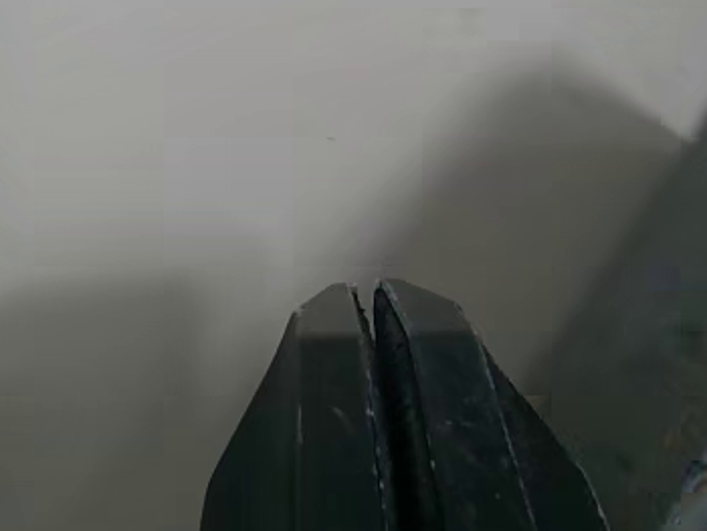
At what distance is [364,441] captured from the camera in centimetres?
6.6

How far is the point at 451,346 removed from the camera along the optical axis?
7.7 cm

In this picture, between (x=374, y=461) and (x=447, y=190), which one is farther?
(x=447, y=190)

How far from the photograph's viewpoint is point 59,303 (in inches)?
4.58

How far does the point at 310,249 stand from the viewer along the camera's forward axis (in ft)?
0.43

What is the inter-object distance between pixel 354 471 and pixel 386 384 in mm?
15

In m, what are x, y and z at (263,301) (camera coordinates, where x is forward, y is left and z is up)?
(0.125, 0.014, -0.006)

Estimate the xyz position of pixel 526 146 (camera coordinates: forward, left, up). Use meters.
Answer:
(0.154, -0.033, 0.023)

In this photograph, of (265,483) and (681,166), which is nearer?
(265,483)

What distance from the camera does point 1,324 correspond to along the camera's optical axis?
11.4 cm

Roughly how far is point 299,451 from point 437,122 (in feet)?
0.32

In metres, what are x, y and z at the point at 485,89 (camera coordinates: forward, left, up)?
(0.156, -0.025, 0.034)

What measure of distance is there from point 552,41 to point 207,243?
3.38 inches

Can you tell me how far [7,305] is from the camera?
0.12 m

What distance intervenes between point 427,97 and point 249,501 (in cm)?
10.4

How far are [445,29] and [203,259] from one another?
7.0 centimetres

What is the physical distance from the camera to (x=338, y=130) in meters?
0.14

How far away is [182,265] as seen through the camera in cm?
12.3

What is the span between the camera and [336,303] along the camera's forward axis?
3.36 inches

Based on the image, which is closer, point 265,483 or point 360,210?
point 265,483
